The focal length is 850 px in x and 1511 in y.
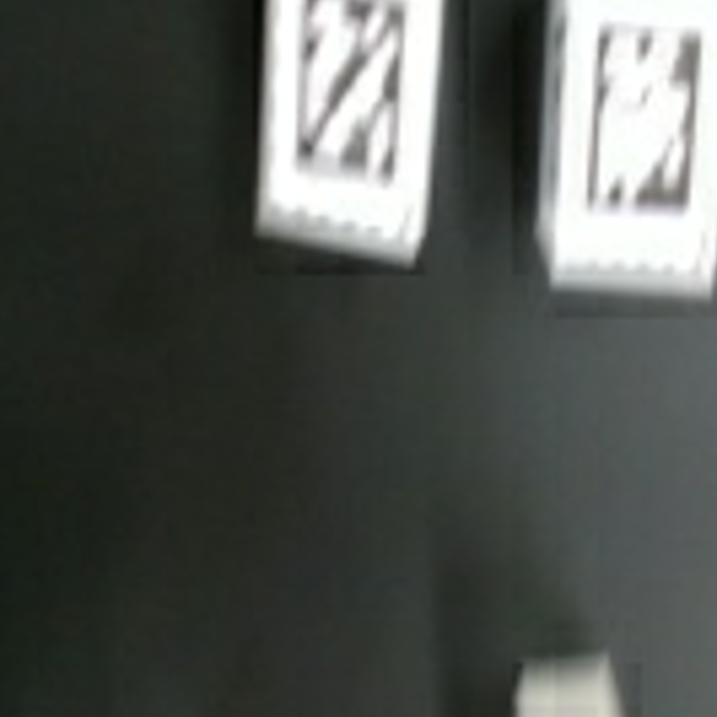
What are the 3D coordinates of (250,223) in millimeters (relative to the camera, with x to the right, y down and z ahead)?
(-24, -17, 193)

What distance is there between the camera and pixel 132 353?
199 mm

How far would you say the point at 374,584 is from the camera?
0.659 feet

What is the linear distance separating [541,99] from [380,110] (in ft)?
0.147

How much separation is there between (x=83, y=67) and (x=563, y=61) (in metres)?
0.103

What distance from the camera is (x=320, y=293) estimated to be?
0.634ft

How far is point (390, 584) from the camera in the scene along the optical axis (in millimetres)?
200

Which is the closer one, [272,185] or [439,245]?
[272,185]

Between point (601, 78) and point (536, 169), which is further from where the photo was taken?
point (536, 169)

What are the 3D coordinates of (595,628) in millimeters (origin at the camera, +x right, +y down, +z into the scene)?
(56, 36, 197)

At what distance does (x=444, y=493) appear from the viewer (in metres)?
0.197

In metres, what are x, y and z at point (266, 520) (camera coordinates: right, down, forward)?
(-0.021, 0.021, 0.201)

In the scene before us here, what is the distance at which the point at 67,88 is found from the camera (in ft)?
0.631

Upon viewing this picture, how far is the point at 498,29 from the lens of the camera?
0.182 metres

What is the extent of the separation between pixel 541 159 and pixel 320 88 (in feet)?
0.171

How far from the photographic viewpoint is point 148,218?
0.195m

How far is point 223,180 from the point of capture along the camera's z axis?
192 mm

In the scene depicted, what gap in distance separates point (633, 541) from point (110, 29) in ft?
0.438

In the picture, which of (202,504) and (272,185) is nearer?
(272,185)

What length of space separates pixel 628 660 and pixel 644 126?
79mm

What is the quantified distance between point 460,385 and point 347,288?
0.094ft
